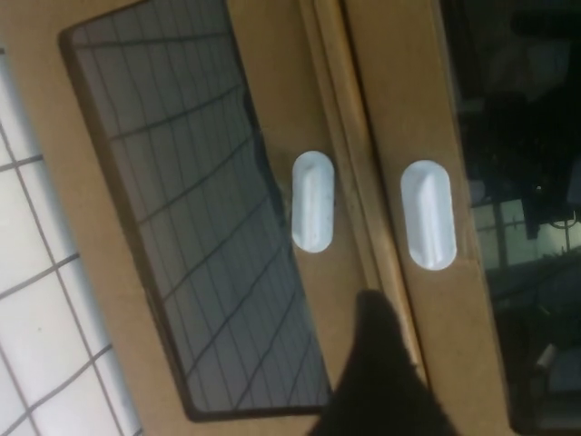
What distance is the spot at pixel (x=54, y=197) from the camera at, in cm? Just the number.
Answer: 25.9
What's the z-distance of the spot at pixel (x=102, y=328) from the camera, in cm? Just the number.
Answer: 27.1
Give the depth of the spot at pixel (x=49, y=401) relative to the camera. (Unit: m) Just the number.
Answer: 0.241
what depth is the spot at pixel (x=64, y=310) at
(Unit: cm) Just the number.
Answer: 25.4
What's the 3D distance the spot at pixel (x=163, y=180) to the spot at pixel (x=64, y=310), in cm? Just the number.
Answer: 8.1
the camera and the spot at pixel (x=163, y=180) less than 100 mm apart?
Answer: no
